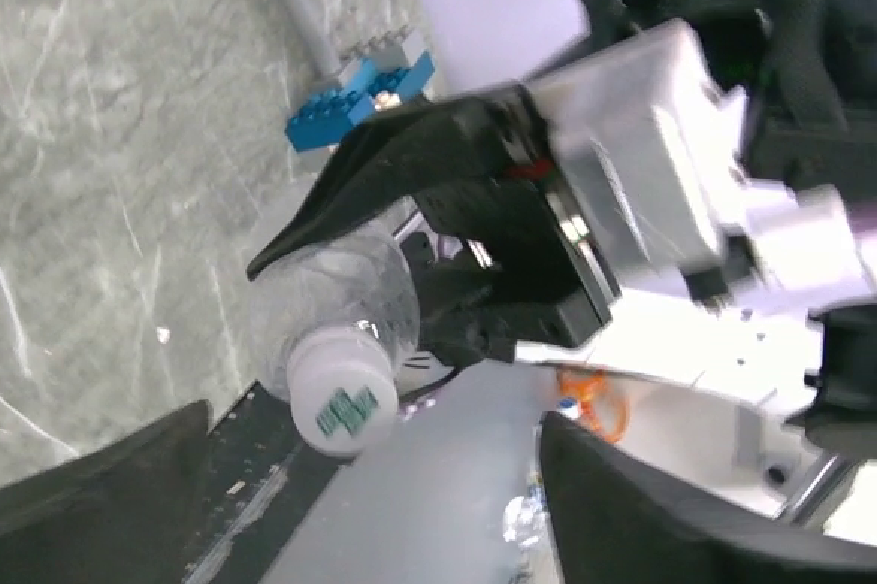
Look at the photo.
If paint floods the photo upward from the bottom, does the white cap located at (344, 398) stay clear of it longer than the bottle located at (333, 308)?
No.
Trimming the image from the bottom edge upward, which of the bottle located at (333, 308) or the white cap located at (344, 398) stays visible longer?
The bottle.
